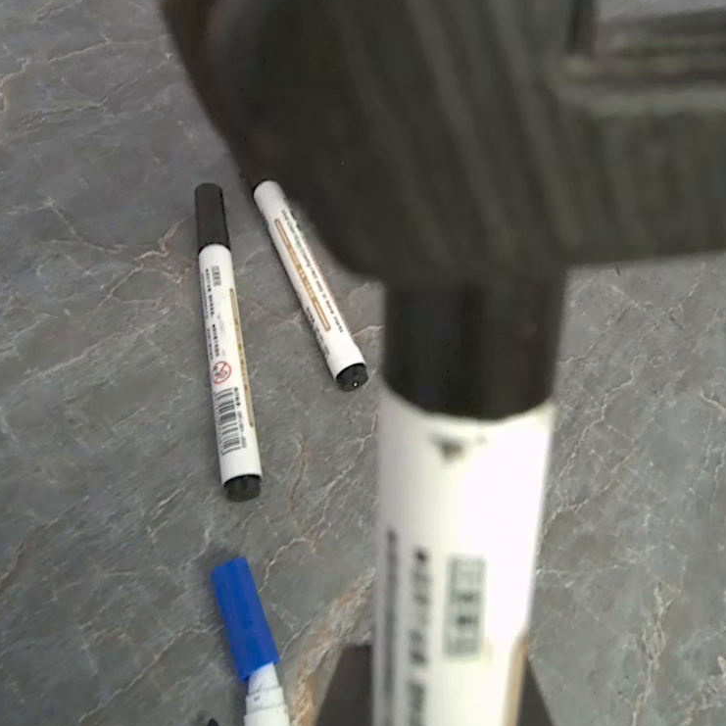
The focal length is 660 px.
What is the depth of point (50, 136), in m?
0.312
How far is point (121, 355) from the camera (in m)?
0.265
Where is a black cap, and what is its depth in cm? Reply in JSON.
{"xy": [210, 203], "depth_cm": 30.0}
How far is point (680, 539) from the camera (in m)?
0.279
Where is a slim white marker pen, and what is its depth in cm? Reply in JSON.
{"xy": [236, 435], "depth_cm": 24.4}
